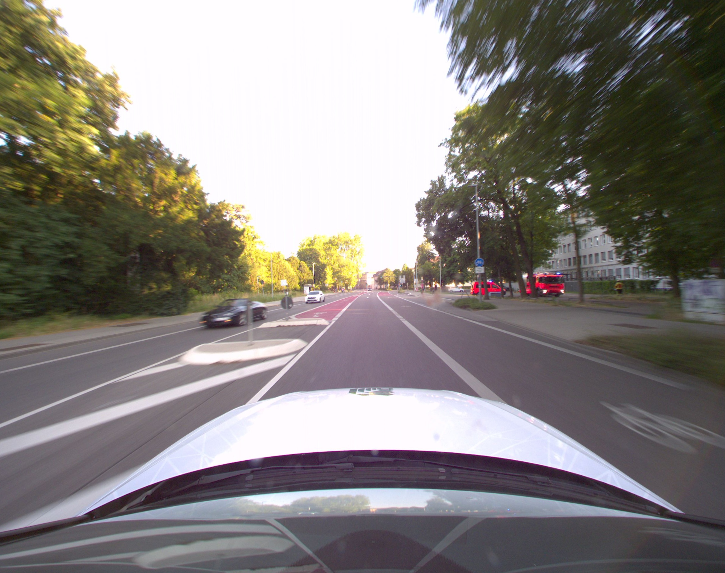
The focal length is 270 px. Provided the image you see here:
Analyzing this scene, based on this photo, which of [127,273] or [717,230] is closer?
[717,230]

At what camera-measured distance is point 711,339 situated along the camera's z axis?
449 cm

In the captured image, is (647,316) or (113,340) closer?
(113,340)

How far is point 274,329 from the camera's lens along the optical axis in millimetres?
10897

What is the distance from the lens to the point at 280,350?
6.39 meters

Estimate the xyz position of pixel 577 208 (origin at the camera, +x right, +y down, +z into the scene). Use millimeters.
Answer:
(5201, -1876, 6716)

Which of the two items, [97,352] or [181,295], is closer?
[97,352]

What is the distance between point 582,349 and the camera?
21.6ft

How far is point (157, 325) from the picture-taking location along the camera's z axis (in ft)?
45.8

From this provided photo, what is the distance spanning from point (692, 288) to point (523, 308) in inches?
288

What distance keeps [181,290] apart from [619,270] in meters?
62.3

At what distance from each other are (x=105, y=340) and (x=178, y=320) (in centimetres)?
604

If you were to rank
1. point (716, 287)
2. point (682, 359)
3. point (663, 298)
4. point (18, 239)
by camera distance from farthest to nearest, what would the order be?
point (18, 239), point (663, 298), point (716, 287), point (682, 359)

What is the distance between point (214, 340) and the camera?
8920mm

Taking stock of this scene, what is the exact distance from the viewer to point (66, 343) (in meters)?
9.48

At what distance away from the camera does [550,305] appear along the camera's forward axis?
17535 millimetres

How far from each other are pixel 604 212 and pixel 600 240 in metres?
58.2

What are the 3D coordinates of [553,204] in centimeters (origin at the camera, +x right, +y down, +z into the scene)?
(495, -211, 724)

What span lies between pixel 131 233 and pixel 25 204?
11.9ft

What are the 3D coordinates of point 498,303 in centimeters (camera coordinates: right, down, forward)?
(1001, 143, 2085)

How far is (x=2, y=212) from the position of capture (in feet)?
34.9

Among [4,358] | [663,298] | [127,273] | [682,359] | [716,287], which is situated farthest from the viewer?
[127,273]

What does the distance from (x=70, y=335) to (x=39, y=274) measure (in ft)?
9.62
